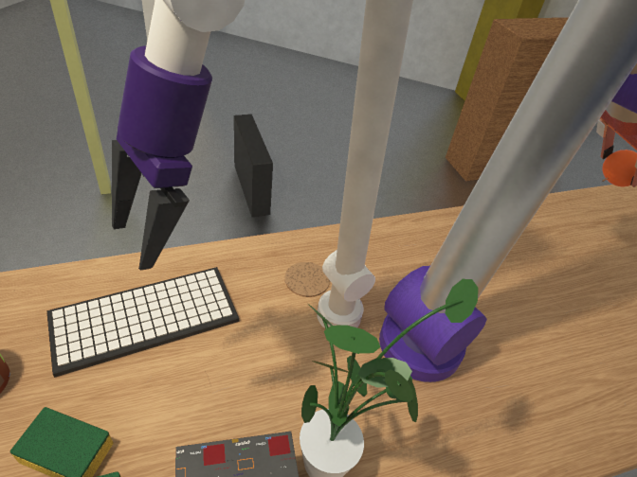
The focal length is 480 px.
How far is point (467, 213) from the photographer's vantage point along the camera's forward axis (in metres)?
0.657

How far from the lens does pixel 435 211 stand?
3.703 ft

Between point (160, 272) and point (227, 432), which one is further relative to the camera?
point (160, 272)

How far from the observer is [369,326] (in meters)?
0.867

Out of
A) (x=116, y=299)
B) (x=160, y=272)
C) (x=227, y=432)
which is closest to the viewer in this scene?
(x=227, y=432)

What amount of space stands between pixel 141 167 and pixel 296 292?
1.677 ft

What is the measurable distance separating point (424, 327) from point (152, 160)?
48.8 cm

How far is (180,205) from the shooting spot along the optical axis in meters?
0.431

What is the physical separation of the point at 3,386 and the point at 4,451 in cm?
9.8

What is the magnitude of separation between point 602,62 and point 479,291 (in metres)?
0.331

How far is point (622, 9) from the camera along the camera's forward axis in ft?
1.571

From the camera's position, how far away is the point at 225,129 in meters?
2.808

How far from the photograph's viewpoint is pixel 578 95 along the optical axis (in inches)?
20.71

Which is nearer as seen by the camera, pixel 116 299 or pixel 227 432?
pixel 227 432

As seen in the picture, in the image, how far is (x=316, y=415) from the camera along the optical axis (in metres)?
0.653

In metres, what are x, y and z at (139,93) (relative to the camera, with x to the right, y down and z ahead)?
(-0.147, -0.119, 0.386)

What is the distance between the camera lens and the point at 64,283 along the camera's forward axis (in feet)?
2.814

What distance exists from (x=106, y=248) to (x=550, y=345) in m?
1.765

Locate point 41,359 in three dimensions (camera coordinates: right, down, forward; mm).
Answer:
(-444, 193, 745)

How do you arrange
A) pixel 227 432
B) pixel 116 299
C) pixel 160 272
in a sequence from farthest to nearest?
pixel 160 272
pixel 116 299
pixel 227 432

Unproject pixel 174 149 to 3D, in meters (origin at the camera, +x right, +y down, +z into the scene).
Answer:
(-0.128, -0.080, 0.419)

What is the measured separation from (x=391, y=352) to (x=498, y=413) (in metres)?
0.189
